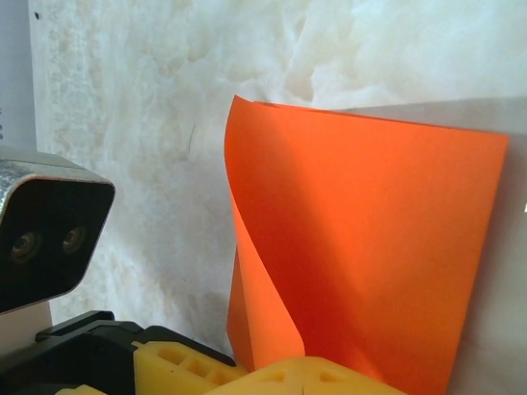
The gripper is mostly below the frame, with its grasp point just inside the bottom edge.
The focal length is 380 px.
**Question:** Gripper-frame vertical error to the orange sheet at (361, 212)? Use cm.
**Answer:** up by 3.5 cm

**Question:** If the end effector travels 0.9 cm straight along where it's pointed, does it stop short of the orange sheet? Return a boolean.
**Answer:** true

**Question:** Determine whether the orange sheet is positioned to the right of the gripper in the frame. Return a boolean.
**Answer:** true

